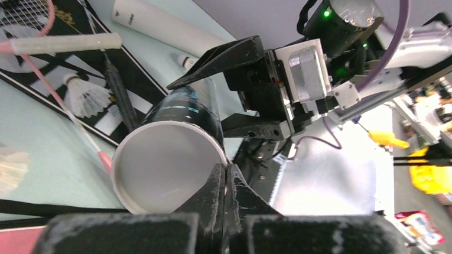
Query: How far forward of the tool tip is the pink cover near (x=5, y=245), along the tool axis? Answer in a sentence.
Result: Projected onto the approach axis, the distance from the fingertips to the pink cover near (x=5, y=245) comes to 17 millimeters.
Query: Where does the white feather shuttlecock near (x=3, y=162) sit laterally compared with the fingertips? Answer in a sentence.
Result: I need to move sideways to line up with the white feather shuttlecock near (x=3, y=162), and the move is 321 millimeters left.
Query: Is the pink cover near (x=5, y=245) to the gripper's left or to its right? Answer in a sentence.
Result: In this image, the pink cover near (x=5, y=245) sits on the gripper's left.
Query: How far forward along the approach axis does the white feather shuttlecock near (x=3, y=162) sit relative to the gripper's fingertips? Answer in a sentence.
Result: The remaining forward travel before the fingers are even with the white feather shuttlecock near (x=3, y=162) is 120 millimeters.
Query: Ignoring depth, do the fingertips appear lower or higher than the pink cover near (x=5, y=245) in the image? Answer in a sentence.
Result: The fingertips are higher in the image.
